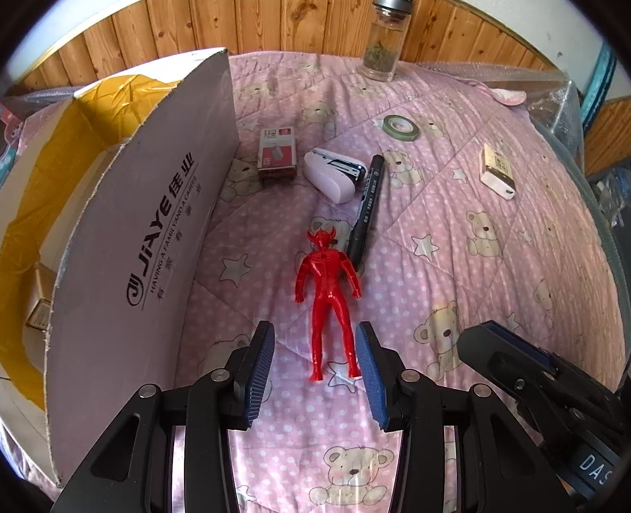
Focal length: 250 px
**When you look at this photo, can you tell me which of the two, the surface at x=319, y=119 or the white stapler near x=334, y=174, is positioned farther away from the camera that took it?
A: the white stapler near x=334, y=174 B: the surface at x=319, y=119**
B

**how far away is the staple box near x=276, y=151 from the camera in this shot
A: 106 millimeters B: 231 millimeters**
B

**Depth comparison between the green tape roll near x=401, y=127 and the black marker near x=366, y=210: which is farther?
A: the green tape roll B: the black marker**
A

**Distance between the green tape roll near x=401, y=127 and the tissue pack near x=496, y=176 please
A: 30 millimeters B: 142 millimeters C: 50 millimeters D: 85 millimeters**
B

**Which one's further back, the tissue pack near x=496, y=176 or the open cardboard box near x=126, y=238?
A: the tissue pack B: the open cardboard box**
A

**Which sits further from the lens, the surface at x=404, y=294 or the surface at x=479, y=215?
A: the surface at x=479, y=215 B: the surface at x=404, y=294**
A

**Tell me: the surface at x=254, y=445 or the surface at x=376, y=146, which is nearer the camera?
A: the surface at x=376, y=146 B: the surface at x=254, y=445**
B

